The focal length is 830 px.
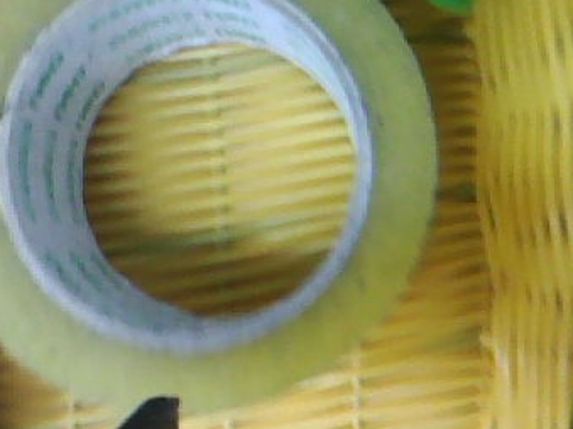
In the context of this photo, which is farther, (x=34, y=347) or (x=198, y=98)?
(x=198, y=98)

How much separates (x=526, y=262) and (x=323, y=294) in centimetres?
6.2

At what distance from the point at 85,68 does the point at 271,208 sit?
61 millimetres

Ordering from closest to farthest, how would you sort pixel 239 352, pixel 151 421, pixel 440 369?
pixel 151 421, pixel 239 352, pixel 440 369

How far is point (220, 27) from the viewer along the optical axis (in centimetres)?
22.3

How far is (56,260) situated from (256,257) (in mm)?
59

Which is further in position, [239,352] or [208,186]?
[208,186]

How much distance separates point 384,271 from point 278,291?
56 mm

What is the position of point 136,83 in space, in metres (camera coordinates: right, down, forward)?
(-0.042, -0.037, 0.241)

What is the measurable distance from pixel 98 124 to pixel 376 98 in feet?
0.29

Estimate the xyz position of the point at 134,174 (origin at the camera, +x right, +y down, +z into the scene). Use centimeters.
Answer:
(-4.2, -1.1, 23.9)

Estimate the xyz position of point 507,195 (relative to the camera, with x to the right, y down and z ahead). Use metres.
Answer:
(0.059, -0.005, 0.219)

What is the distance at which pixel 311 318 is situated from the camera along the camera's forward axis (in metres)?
0.18

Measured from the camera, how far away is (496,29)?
222 millimetres

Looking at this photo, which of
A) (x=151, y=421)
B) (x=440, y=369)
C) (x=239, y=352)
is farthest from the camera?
(x=440, y=369)

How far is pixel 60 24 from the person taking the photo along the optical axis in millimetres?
193

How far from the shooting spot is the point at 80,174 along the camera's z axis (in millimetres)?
226

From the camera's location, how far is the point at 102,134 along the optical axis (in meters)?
0.24

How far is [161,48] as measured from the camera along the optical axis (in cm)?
23.2

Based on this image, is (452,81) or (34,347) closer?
(34,347)

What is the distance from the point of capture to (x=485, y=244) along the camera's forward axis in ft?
0.75

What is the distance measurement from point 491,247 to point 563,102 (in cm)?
4.8

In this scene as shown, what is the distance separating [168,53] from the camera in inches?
9.40
